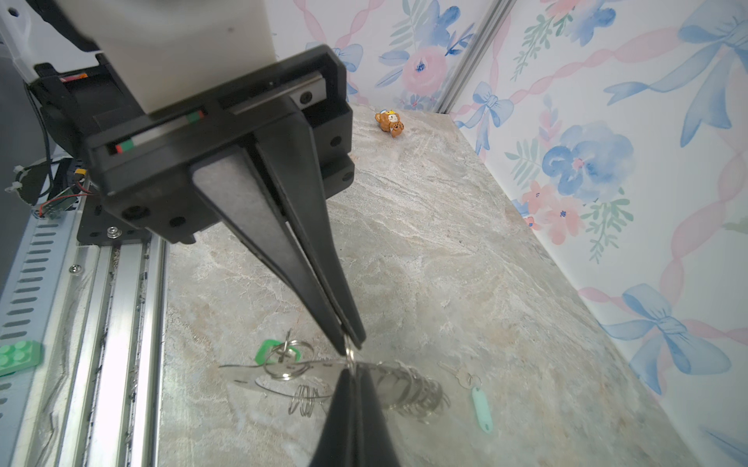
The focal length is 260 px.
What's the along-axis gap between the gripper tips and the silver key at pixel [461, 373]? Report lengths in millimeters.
186
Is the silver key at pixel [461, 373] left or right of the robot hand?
right
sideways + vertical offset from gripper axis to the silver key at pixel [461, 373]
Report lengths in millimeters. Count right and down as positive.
(144, 241)
